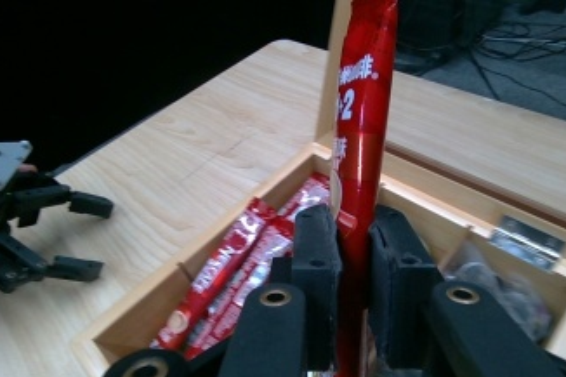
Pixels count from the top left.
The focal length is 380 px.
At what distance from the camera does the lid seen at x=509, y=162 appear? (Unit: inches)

about 14.8 inches

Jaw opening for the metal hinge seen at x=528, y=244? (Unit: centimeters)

about 2.0 centimeters

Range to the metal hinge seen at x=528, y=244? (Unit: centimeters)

about 23.1 centimeters

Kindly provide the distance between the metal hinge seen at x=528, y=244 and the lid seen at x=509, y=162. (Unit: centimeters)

about 17.1 centimeters

